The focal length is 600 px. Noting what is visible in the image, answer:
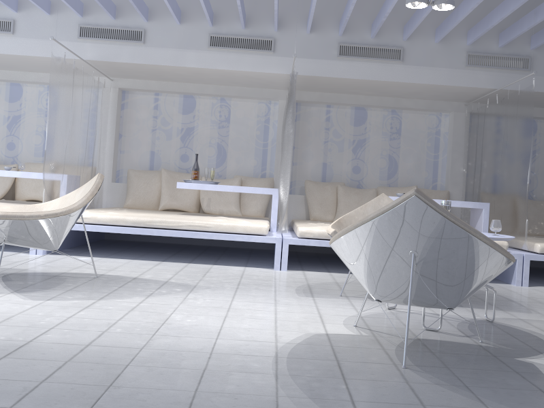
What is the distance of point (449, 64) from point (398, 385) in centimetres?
496

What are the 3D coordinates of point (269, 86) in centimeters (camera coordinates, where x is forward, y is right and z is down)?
(729, -3, -143)

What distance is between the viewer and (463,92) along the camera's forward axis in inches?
269

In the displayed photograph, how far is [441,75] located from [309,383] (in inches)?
197

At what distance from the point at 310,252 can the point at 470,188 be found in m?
2.06

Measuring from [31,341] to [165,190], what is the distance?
4.79m

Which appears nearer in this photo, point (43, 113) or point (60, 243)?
point (60, 243)

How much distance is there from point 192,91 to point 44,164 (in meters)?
2.48

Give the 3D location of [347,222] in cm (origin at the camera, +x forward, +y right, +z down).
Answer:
(472, 59, 14)

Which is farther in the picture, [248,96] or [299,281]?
[248,96]

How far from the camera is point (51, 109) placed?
18.2 feet

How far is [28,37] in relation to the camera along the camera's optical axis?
21.3 feet

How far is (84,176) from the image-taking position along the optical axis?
22.2ft

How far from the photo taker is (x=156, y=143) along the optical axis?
25.3 ft

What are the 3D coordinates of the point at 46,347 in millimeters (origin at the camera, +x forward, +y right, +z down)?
(2519, -923, 586)

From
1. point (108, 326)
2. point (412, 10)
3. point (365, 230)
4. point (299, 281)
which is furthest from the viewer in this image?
point (412, 10)

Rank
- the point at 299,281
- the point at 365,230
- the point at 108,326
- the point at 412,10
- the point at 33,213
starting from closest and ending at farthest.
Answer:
the point at 365,230 < the point at 108,326 < the point at 33,213 < the point at 299,281 < the point at 412,10

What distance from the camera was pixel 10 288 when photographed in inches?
149

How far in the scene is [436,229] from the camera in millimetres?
2583

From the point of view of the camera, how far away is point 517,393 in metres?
2.28

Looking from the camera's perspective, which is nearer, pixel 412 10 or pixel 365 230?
pixel 365 230

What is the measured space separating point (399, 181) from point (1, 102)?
5160 millimetres

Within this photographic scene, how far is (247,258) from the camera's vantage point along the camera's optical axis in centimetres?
640
